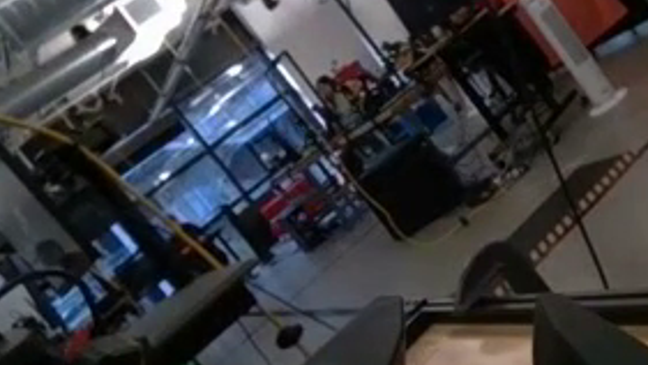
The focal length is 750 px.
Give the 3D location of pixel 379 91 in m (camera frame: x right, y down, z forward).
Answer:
(0.386, -0.619, 5.142)

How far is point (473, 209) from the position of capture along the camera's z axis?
4726 millimetres

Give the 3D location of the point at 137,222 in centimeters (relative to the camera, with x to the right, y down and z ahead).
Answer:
(-39.7, 8.7, 166.5)

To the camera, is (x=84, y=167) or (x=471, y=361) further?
(x=84, y=167)

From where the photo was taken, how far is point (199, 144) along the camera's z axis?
17.077 feet

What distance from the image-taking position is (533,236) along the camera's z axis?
11.817ft

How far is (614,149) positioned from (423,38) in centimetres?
154.6

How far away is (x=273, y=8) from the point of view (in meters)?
5.266

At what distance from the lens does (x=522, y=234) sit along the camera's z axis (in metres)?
3.744

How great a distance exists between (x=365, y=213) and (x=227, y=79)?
4.416ft

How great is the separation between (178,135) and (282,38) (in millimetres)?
965

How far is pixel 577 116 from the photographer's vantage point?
15.981ft

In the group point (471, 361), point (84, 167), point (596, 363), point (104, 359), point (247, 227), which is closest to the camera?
point (596, 363)

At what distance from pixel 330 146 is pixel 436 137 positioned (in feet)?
2.429

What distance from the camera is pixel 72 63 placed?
16.633 ft

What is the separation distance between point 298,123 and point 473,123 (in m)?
1.212

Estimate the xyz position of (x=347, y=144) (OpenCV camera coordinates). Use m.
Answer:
(0.166, -0.256, 5.129)

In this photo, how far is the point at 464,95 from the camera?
4.928m

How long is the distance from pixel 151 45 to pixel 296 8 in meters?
1.023

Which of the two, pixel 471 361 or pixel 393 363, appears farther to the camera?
pixel 471 361

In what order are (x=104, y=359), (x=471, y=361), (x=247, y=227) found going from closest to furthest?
1. (x=104, y=359)
2. (x=471, y=361)
3. (x=247, y=227)

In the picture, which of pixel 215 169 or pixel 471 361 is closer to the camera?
pixel 471 361

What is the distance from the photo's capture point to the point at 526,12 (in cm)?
412.9
